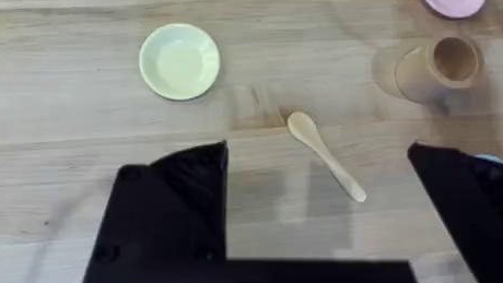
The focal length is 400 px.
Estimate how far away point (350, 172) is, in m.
0.41
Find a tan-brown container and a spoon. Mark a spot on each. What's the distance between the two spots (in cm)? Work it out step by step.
Tan-brown container: pixel (441, 67), depth ≈ 40.8 cm
Spoon: pixel (300, 121), depth ≈ 40.4 cm
Difference across the image ≈ 15.6 cm
Depth difference = 40.8 - 40.4 = 0.4 cm
Distance = √(difference across the image² + depth difference²) = √(15.6² + 0.4²) = 15.6 cm
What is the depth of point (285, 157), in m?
0.40
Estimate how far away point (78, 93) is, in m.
0.39
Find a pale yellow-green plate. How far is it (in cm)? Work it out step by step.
Location: (180, 58)
Edges: (140, 61), (219, 61)
Apparent span = 219 - 140 = 79 px
Actual span ≈ 7.8 cm
Depth = focal length × actual span / apparent span = 400 × 7.8 / 79 = 39.5 cm
